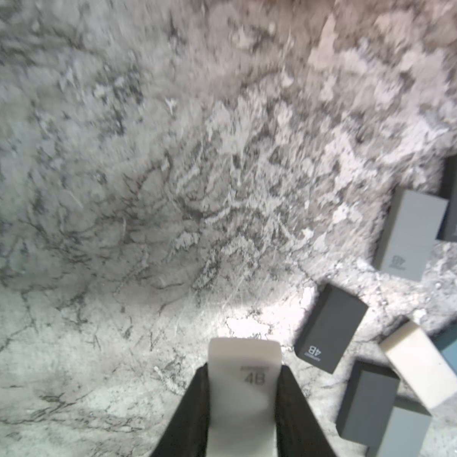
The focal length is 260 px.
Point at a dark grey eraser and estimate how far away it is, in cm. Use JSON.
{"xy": [335, 318], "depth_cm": 14.5}
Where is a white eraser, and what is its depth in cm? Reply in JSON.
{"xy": [414, 356], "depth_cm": 14.7}
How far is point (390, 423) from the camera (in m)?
0.152
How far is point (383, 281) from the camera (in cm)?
15.1
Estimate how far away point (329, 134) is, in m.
0.141
